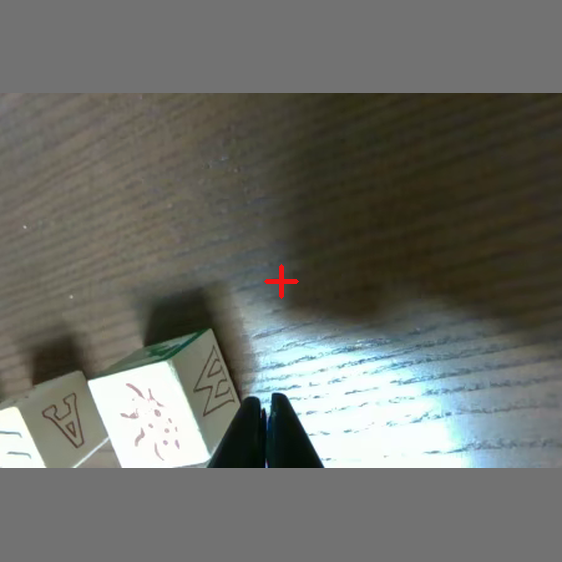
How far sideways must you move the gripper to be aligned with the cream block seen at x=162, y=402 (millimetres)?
Left 26 millimetres
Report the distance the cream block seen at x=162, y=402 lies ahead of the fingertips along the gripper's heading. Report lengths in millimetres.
13 millimetres
